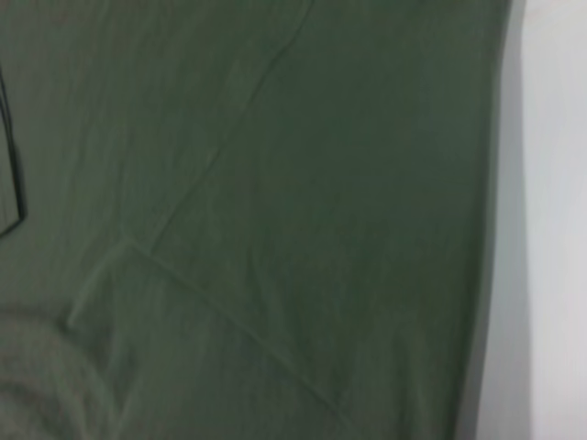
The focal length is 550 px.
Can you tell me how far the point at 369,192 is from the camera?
0.223 metres

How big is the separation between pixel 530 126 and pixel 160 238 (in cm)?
17.8

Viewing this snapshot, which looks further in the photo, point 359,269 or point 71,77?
point 71,77

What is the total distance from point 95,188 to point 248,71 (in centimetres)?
11.5

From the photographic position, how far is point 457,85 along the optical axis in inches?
8.42

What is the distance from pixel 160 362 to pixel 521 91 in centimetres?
19.2

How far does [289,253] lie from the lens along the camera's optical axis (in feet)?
0.777

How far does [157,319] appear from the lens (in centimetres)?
26.9

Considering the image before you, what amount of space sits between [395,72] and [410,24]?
0.070ft

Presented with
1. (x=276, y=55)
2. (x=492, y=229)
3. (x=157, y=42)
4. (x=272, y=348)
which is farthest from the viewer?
(x=157, y=42)

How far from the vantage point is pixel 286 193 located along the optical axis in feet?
0.804

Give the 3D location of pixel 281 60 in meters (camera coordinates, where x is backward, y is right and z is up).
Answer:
(-0.265, -0.009, 0.077)

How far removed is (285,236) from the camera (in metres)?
0.240

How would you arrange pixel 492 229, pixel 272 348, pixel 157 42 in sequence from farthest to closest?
pixel 157 42 → pixel 272 348 → pixel 492 229

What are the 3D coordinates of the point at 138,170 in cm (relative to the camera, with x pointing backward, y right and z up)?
(-30.3, -8.7, 2.8)

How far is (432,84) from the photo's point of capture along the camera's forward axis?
22.0 centimetres

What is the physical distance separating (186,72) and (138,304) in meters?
0.125

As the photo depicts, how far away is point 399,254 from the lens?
0.690 ft

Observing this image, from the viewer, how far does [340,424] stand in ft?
0.678

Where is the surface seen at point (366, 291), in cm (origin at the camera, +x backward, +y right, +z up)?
(-21.4, 2.6, -2.7)

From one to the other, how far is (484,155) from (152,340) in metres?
0.172

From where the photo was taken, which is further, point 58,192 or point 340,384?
point 58,192

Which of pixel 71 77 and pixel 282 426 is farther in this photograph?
pixel 71 77
